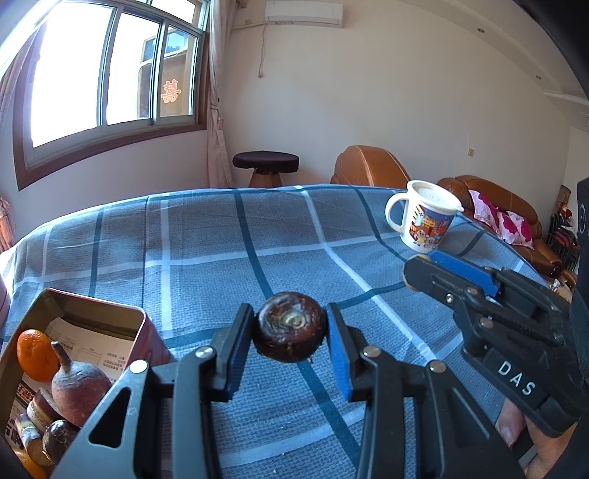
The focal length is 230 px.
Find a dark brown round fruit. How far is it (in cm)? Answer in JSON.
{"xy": [291, 325], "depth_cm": 10.5}
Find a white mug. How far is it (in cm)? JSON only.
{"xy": [430, 206], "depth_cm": 27.5}
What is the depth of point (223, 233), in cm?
27.7
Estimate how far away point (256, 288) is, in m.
0.231
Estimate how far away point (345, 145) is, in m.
2.100
